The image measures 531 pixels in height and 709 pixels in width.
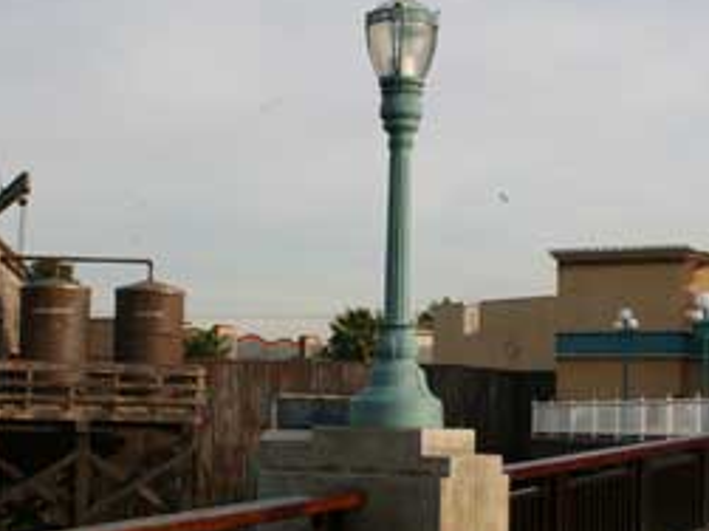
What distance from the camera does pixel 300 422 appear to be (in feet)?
96.7

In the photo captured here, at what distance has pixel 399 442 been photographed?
675cm

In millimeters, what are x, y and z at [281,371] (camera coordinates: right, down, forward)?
(-1764, 2556, 35147)

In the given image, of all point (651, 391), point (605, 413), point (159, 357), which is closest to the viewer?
point (605, 413)

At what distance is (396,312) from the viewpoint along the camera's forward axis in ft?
22.5

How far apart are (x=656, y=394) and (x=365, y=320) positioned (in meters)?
31.4

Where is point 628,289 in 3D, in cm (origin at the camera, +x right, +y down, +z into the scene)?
(951, 84, 5047)

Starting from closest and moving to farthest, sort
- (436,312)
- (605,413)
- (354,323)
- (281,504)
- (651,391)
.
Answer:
1. (281,504)
2. (605,413)
3. (651,391)
4. (436,312)
5. (354,323)

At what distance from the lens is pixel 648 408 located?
27828 millimetres

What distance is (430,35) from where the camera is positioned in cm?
707

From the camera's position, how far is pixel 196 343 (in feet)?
251

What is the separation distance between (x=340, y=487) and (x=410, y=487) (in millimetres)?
333

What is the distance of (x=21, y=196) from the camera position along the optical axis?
96.3 ft

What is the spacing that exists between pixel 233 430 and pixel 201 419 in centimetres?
120

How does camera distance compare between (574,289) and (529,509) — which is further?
(574,289)

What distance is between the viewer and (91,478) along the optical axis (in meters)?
32.4

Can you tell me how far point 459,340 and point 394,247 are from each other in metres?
53.0

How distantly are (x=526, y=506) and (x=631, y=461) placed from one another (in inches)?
78.9

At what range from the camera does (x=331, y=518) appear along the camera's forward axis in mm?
6739

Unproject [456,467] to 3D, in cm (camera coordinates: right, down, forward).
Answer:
(48, 94, 679)

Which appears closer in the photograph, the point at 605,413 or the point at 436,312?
the point at 605,413

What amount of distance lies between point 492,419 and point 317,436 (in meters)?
36.4

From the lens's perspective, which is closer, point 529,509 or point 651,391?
point 529,509
